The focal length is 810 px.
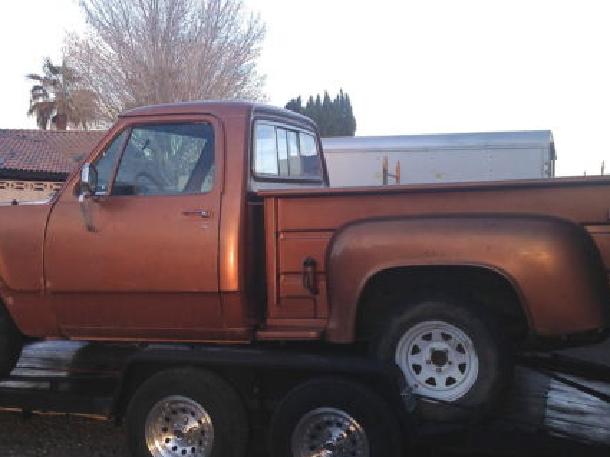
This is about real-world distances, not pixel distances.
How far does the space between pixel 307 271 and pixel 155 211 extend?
105 cm

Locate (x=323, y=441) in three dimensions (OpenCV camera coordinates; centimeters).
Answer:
(11, 125, 472)

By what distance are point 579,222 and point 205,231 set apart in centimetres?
217

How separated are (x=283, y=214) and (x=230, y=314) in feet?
2.35

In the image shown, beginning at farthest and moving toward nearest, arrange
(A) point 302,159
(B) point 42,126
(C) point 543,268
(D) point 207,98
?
(B) point 42,126, (D) point 207,98, (A) point 302,159, (C) point 543,268

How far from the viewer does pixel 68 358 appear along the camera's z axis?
6294 mm

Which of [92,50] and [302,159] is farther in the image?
[92,50]

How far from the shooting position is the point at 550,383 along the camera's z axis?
5.63m

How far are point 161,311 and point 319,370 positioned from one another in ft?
3.83

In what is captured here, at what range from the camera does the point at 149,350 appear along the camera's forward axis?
4.97 metres

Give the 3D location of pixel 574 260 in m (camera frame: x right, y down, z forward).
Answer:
(1.43, 0.17, 4.36)

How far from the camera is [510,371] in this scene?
4.59 meters

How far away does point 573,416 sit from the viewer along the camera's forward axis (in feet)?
16.4

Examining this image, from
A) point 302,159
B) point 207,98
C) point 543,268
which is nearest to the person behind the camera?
point 543,268

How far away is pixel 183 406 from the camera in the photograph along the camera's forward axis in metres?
4.97

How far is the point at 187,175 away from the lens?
5.25 metres

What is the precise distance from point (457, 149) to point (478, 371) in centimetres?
961

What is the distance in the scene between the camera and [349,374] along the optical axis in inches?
182

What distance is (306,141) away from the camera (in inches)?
253

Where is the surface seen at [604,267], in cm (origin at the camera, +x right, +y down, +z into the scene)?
(163, 21, 446)

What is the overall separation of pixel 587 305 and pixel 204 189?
2.37 m

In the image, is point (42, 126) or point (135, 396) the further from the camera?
point (42, 126)

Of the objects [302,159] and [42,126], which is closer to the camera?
[302,159]
